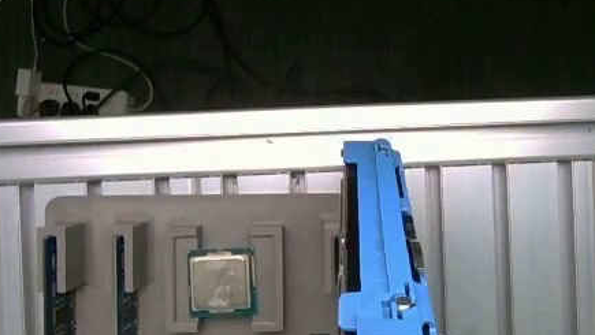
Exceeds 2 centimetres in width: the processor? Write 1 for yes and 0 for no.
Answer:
1
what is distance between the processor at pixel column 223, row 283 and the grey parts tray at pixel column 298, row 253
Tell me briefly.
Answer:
Roughly 4.5 centimetres in a straight line.
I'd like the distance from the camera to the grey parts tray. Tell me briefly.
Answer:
Roughly 31.2 centimetres from the viewpoint.
